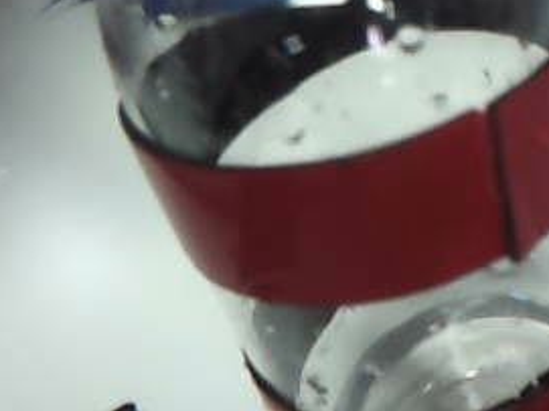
Question: Distance of the surface at (75, 252) from camera < 0.2 metres?
Answer: no

Question: What's the distance between the surface at (418, 49) and the surface at (45, 391) (m)? Just the number.
Answer: 0.176

Question: Could you check which is nearer to the camera, the surface at (45, 391) or the surface at (414, 355)?
Answer: surface at (414, 355)

Question: is the surface at (359, 237) behind the surface at (67, 239) depth-wise
Answer: no

Question: What's the distance to the surface at (418, 49) from the camera position (m)? Just the number.
Answer: 0.088

